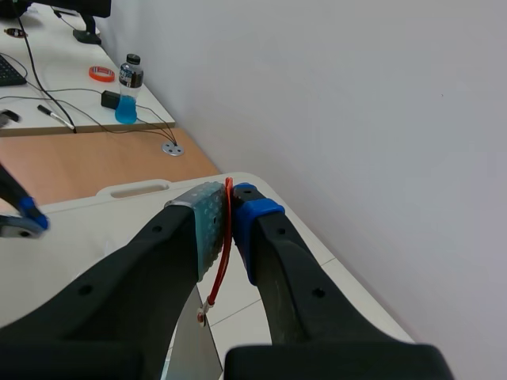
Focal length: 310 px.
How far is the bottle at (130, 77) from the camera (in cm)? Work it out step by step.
Real span: about 22.3 cm
Edges: (125, 122), (133, 54)
Span in the image = sqrt((133 - 125)^2 + (122 - 54)^2) = 68 px
Distance from the camera = focal length * real span / span in the image = 310 * 22.3 / 68 = 101.7 cm
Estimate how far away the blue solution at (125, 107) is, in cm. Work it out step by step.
Real span: about 9.0 cm
Edges: (125, 96), (125, 123)
Span in the image = 123 - 96 = 27 px
Distance from the camera = focal length * real span / span in the image = 310 * 9.0 / 27 = 103.3 cm
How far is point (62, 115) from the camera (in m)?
0.934
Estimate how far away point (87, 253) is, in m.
0.425
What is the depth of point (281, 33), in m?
0.743
